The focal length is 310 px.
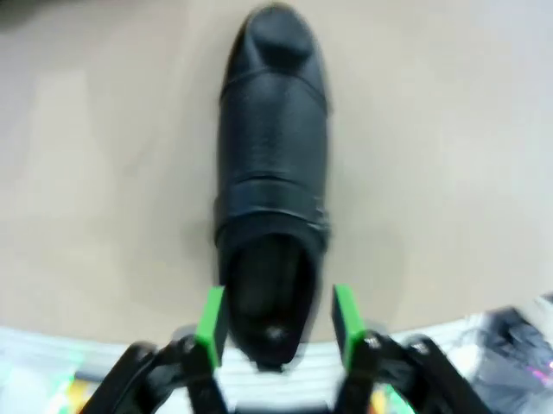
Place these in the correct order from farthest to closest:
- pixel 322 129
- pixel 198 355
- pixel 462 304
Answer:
pixel 462 304 > pixel 322 129 > pixel 198 355

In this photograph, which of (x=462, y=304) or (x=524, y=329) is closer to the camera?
(x=462, y=304)

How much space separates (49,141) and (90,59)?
0.268 ft

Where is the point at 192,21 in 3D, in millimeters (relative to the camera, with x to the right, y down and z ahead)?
(-69, -159, 220)

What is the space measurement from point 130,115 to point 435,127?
0.282 m

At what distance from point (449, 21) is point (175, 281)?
0.383 metres

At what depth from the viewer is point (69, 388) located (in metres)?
0.403

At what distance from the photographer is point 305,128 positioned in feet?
0.683

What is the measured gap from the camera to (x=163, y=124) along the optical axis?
240mm

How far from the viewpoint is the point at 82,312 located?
272 mm

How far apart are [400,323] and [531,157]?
0.907 feet

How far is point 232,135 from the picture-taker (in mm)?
202

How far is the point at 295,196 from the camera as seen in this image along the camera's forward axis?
18.8 cm

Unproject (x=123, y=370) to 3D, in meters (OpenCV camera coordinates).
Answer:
(-0.051, 0.052, 0.086)

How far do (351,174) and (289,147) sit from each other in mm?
97

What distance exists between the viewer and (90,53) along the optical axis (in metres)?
0.212

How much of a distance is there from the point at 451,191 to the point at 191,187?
260 millimetres

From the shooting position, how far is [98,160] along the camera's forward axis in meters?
0.238

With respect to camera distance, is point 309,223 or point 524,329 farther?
point 524,329

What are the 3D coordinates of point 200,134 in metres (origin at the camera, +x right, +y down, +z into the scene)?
(-0.062, -0.065, 0.247)

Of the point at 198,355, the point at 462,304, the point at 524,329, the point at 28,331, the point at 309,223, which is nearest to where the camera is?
the point at 198,355

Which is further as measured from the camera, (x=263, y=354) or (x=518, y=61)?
(x=518, y=61)

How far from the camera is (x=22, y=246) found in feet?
0.801
